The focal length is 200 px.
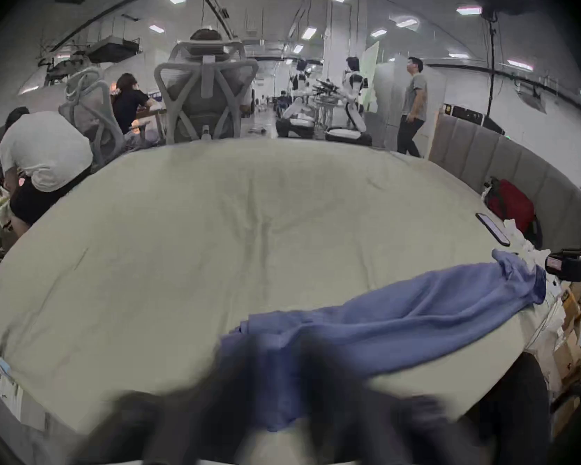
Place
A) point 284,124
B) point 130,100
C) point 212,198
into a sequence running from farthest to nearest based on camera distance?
point 284,124
point 130,100
point 212,198

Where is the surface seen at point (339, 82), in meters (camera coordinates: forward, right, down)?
(2.318, 0.737, -2.178)

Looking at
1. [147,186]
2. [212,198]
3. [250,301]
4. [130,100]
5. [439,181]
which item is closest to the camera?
[250,301]

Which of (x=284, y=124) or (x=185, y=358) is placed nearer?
(x=185, y=358)

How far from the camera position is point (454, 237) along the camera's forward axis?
0.36 metres

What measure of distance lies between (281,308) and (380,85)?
12.938 feet

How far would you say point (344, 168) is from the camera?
627 millimetres

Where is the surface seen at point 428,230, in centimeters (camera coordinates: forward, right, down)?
(36.9, 30.0, -0.9)

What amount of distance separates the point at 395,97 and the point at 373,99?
602mm

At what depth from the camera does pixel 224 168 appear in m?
0.56

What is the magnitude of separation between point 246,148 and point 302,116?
130.18 inches

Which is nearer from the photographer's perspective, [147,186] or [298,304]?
[298,304]

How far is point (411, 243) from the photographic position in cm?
32.4

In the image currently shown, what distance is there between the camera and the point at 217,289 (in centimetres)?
21.5

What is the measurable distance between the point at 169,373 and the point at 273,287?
14.7cm

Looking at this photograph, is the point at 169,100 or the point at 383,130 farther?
the point at 383,130

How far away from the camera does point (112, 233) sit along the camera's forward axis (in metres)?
0.28

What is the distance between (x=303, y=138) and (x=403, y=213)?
3477mm

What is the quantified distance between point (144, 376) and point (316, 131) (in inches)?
158.38

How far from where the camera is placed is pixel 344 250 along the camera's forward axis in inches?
11.52

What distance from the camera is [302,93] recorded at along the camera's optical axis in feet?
9.77

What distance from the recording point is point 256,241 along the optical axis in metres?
0.29

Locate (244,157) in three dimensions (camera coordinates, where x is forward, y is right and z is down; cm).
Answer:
(65.9, -15.9, -26.6)
